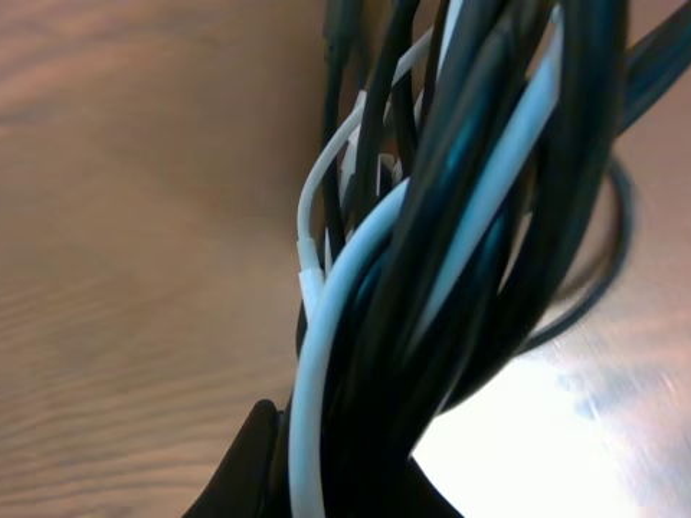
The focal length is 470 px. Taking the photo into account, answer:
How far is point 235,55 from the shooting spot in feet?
0.577

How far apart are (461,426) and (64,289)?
0.178 metres

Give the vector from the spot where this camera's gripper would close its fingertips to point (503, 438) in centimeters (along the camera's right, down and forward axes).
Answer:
(6.3, 3.0, 7.5)

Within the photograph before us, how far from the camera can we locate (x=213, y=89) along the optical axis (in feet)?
0.587

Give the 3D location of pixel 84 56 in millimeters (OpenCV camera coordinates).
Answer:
(-110, -85, 189)

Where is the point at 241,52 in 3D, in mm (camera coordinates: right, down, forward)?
(-40, -79, 175)

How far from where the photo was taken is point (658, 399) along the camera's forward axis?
159 mm

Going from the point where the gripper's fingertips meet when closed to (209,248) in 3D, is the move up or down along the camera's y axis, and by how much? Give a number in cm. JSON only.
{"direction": "up", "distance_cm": 3.8}

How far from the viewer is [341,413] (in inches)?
2.84

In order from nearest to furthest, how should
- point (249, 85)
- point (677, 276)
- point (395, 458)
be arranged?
point (395, 458)
point (677, 276)
point (249, 85)

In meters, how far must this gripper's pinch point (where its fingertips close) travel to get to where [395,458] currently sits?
0.029

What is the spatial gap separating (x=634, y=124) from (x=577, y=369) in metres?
0.082

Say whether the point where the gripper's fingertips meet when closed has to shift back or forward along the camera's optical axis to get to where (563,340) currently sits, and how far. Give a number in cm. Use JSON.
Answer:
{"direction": "forward", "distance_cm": 6.8}

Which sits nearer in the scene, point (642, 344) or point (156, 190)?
point (642, 344)

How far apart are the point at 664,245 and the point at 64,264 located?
233 mm

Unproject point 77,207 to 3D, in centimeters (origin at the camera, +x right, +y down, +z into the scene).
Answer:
(-11.8, -2.2, 19.7)

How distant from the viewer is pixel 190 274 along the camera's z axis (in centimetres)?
18.9

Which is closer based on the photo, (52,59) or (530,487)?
(530,487)

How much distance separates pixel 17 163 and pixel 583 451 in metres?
0.258

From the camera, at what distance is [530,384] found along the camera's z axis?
16.7 centimetres

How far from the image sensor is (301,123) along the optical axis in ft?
0.569

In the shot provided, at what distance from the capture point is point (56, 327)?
0.673 ft

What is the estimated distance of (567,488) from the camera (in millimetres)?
168

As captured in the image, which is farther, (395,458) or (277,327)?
(277,327)

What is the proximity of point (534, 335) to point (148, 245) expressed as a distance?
15.3 centimetres

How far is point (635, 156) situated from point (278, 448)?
0.145 metres

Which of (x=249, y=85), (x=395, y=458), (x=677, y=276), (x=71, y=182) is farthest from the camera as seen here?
(x=71, y=182)
